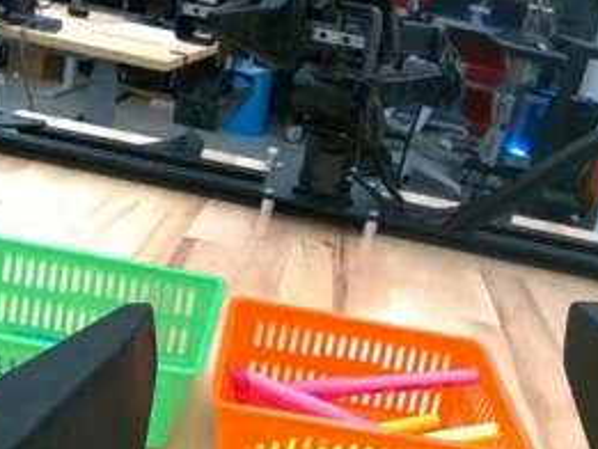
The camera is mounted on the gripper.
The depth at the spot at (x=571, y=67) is 345.7 centimetres.
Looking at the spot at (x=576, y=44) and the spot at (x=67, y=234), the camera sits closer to the spot at (x=67, y=234).
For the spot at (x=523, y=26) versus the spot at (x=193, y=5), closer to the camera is the spot at (x=193, y=5).
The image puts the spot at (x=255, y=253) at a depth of 65.1 centimetres.
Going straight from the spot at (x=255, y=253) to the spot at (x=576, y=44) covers 320.3 centimetres.
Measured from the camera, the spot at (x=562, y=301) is 69.7 centimetres away.
